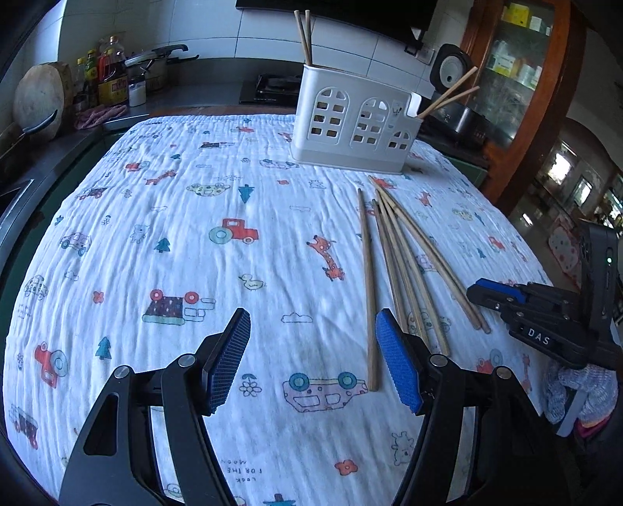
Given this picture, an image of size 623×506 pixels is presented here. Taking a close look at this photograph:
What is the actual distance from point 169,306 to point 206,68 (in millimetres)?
1125

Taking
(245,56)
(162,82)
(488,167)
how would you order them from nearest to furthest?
(162,82)
(245,56)
(488,167)

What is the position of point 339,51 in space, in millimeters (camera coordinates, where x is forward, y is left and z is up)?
(857, -123, 964)

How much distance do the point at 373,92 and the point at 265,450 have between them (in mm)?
381

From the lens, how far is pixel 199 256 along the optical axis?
0.189 m

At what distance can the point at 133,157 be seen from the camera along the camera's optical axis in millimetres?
283

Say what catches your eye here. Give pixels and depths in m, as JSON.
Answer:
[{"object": "white holder", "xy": [356, 120], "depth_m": 0.295}]

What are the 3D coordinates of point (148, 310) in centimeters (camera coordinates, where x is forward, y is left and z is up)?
(14.5, 12.4, -4.4)

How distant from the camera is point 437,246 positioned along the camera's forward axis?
26.5 centimetres

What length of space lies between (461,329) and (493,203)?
1.100 metres

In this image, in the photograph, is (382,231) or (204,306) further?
(382,231)

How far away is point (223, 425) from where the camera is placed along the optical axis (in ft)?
0.355

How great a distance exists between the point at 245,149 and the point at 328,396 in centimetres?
34.6

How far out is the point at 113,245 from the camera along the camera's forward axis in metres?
0.170

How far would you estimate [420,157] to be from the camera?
49.9 centimetres

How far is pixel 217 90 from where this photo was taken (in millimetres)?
687

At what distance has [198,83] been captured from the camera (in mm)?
785

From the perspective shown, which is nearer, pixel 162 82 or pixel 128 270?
pixel 128 270
